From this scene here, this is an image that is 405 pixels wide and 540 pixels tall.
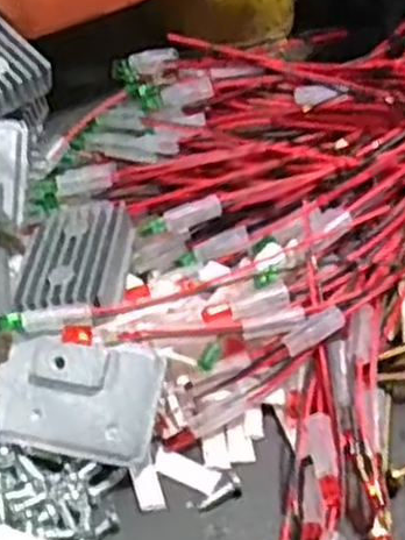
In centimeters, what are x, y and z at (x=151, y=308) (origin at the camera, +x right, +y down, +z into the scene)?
(-1.5, 1.2, 27.4)

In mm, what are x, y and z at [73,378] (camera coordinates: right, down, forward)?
(-36, 30, 250)

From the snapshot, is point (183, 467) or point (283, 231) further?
point (283, 231)

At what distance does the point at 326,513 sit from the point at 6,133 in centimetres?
15.1

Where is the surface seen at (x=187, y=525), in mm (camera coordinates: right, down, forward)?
(-4, 70, 246)

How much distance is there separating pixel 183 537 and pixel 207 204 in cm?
10.7

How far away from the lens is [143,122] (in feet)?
1.086

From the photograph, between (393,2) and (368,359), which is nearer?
(368,359)

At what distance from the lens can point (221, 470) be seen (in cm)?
25.4

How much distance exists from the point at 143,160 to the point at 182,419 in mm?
100

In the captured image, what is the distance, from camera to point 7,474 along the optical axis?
0.822 ft

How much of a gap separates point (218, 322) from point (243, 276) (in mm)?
22

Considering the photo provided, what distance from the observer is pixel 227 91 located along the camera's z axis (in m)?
0.335

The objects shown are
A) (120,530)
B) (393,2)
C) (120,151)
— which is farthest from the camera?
(393,2)

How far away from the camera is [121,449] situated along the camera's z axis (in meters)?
0.246

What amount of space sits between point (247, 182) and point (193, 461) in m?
0.103

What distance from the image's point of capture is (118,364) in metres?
0.250

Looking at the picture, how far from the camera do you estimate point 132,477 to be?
25.4 centimetres

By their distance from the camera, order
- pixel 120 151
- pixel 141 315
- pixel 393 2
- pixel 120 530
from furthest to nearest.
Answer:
pixel 393 2
pixel 120 151
pixel 141 315
pixel 120 530

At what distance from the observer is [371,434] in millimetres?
249

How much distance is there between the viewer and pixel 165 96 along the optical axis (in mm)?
331

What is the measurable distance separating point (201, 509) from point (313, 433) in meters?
0.037

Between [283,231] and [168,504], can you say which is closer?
[168,504]
